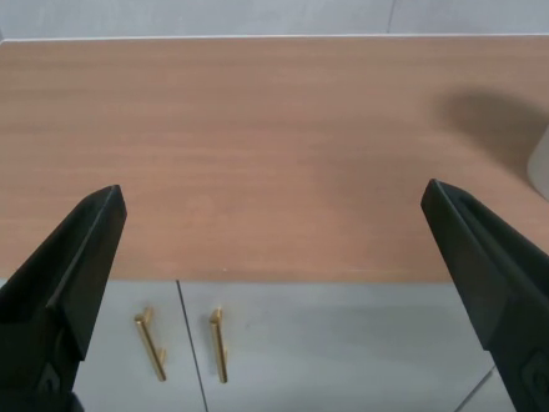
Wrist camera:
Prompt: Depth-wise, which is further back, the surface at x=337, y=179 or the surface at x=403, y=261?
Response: Probably the surface at x=337, y=179.

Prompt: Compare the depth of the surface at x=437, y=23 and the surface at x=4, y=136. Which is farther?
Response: Farther: the surface at x=437, y=23

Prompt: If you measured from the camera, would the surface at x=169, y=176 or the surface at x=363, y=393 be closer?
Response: The surface at x=169, y=176 is in front.

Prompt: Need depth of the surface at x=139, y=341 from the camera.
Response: Close to 49.4 centimetres.

